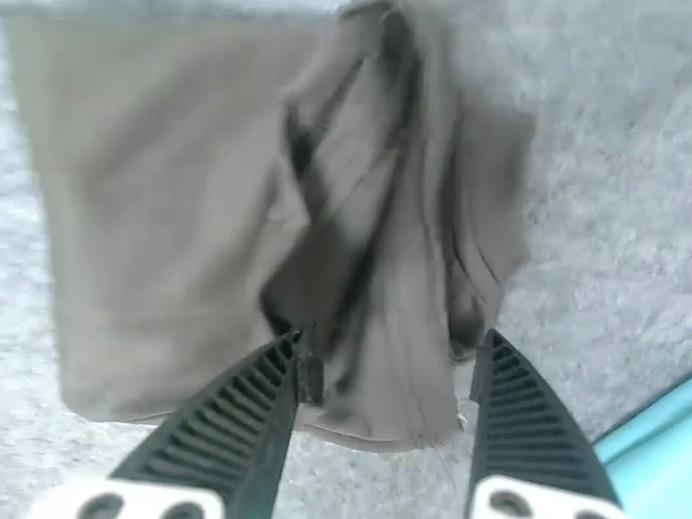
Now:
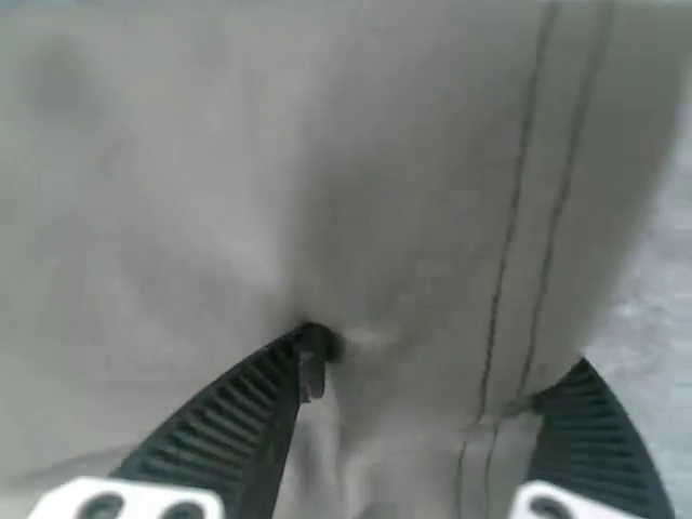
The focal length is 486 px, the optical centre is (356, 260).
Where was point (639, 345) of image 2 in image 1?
[554, 299]
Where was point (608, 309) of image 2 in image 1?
[535, 267]
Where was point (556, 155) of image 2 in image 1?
[509, 162]
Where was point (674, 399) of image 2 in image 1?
[576, 342]
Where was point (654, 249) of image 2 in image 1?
[565, 231]
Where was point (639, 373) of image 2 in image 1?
[554, 320]
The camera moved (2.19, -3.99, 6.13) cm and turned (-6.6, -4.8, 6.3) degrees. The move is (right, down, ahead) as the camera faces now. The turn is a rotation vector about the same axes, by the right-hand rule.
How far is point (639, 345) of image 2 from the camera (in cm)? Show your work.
In image 1: (554, 299)
Lens distortion: small
With the camera's turn undone = (554, 299) rotated by (6.6, 4.8, -6.3) degrees = (603, 218)
Shift in y = 218 - 345 = -127 px
Pixels from centre = 218 - 260 = -42 px
Depth = (focal length * move down - pixels from centre * move ahead) / shift = (486 * (-3.99) - (-42) * 6.13) / (-127) = (-1939.14 - (-257.46)) / (-127) = -1681.68 / (-127) = 13.2 cm
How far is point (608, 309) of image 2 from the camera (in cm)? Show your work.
In image 1: (535, 267)
Lens distortion: small
With the camera's turn undone = (535, 267) rotated by (6.6, 4.8, -6.3) degrees = (581, 187)
Shift in y = 187 - 309 = -122 px
Pixels from centre = 187 - 260 = -73 px
Depth = (focal length * move down - pixels from centre * move ahead) / shift = (486 * (-3.99) - (-73) * 6.13) / (-122) = (-1939.14 - (-447.49)) / (-122) = -1491.65 / (-122) = 12.2 cm
